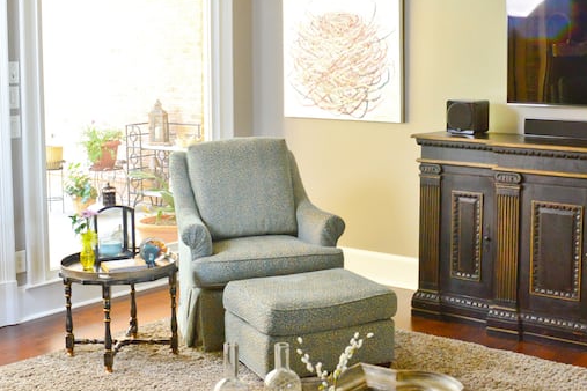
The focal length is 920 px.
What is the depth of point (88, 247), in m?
4.270
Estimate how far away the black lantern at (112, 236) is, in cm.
448.0
